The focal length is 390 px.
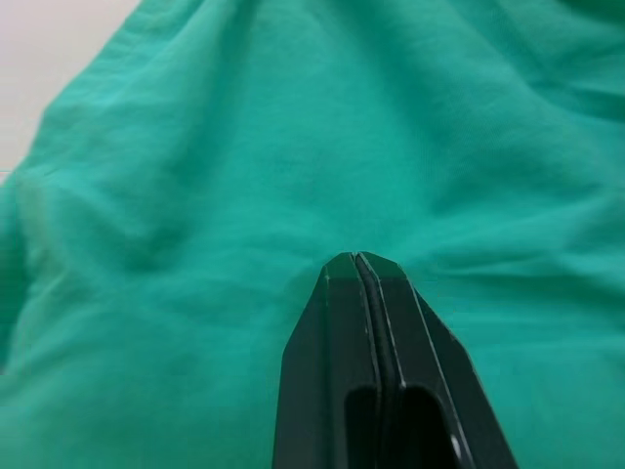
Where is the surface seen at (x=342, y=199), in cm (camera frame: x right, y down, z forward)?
(0.8, -0.9, 10.3)

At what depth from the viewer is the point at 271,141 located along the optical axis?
108 millimetres

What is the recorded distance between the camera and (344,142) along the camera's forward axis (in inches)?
4.25

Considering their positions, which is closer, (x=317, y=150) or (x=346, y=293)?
(x=346, y=293)

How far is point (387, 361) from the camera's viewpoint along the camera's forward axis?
0.197 ft

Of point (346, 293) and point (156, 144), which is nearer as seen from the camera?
point (346, 293)

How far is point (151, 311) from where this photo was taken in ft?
0.275

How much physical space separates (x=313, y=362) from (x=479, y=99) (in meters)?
0.083

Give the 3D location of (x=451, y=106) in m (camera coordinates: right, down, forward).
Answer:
(0.038, -0.035, 0.104)

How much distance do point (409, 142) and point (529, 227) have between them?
38mm

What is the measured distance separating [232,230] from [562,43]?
0.110 m

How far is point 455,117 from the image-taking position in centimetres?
10.3

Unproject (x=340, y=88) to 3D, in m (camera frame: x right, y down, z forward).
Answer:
(0.008, -0.043, 0.114)

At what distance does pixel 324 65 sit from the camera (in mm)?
116

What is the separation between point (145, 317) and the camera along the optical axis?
8.3 cm

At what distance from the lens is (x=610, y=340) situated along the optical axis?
0.085 m

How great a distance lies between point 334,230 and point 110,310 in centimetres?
5.5

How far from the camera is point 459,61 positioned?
10.7 centimetres

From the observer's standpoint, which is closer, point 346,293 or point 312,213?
point 346,293

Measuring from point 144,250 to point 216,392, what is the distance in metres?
0.036

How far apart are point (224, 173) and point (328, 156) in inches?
1.14
